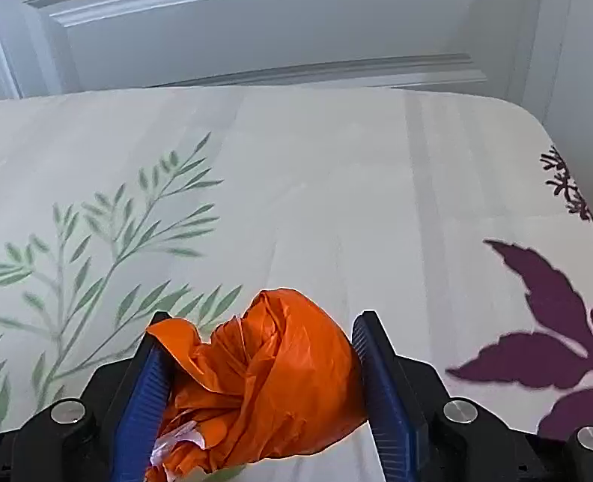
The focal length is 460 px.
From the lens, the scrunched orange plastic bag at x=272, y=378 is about 0.092 m away.
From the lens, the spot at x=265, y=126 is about 0.311 m away.
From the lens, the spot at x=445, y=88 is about 0.687 m away.
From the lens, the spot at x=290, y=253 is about 0.225 m away.
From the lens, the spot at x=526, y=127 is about 0.302 m away.
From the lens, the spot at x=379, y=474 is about 0.148 m away.
